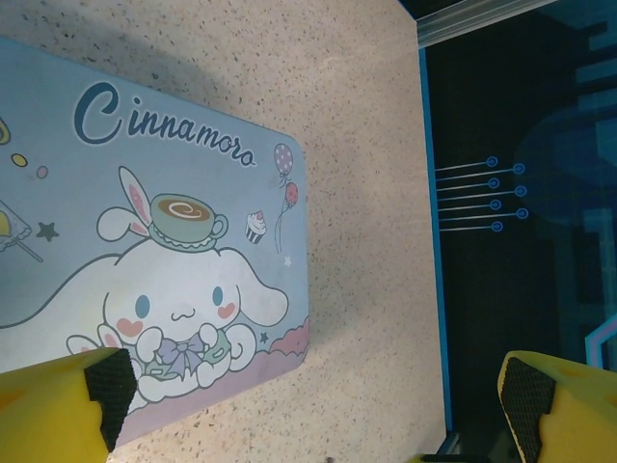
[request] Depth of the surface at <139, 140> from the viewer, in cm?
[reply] 13.8 centimeters
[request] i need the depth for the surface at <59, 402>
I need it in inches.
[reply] 2.7 inches
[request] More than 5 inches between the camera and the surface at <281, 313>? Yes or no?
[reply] yes
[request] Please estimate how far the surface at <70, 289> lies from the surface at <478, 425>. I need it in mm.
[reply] 730 millimeters
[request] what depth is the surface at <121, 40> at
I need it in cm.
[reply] 21.3 centimeters
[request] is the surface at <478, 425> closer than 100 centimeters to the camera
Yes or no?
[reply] yes
